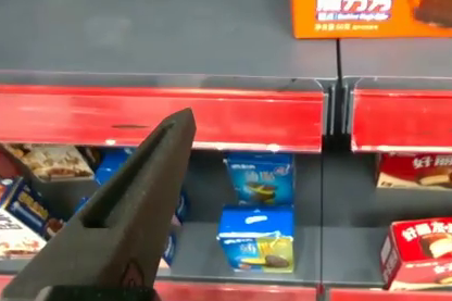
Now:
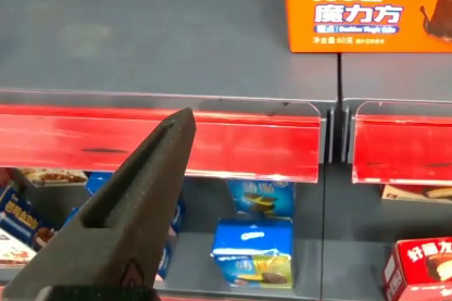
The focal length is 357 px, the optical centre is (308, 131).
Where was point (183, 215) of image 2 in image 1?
[187, 205]
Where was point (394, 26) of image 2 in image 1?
[387, 13]
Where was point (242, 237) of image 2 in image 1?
[247, 221]
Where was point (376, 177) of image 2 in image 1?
[373, 145]
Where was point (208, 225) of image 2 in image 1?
[212, 213]
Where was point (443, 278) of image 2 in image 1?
[436, 256]
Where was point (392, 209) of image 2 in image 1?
[387, 196]
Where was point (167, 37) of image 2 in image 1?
[183, 26]
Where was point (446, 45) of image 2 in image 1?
[431, 29]
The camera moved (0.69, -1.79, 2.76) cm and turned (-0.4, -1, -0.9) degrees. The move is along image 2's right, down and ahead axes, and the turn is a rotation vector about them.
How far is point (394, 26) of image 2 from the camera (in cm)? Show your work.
Match in image 1: (387, 13)
Lens distortion: small
Corrected for the turn = (387, 13) rotated by (0.4, 1, 0.9) degrees = (396, 11)
Parallax in y = 11 - 26 = -15 px
Pixels from centre = 11 - 131 = -120 px
Depth = (focal length * move down - pixels from centre * move ahead) / parallax = (357 * (-1.79) - (-120) * 2.76) / (-15) = (-639.03 - (-331.2)) / (-15) = -307.83 / (-15) = 20.5 cm
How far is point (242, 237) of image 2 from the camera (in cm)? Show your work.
Match in image 1: (247, 221)
Lens distortion: small
Corrected for the turn = (247, 221) rotated by (0.4, 1, 0.9) degrees = (252, 217)
Parallax in y = 217 - 237 = -20 px
Pixels from centre = 217 - 131 = 86 px
Depth = (focal length * move down - pixels from centre * move ahead) / parallax = (357 * (-1.79) - 86 * 2.76) / (-20) = (-639.03 - 237.36) / (-20) = -876.39 / (-20) = 43.8 cm
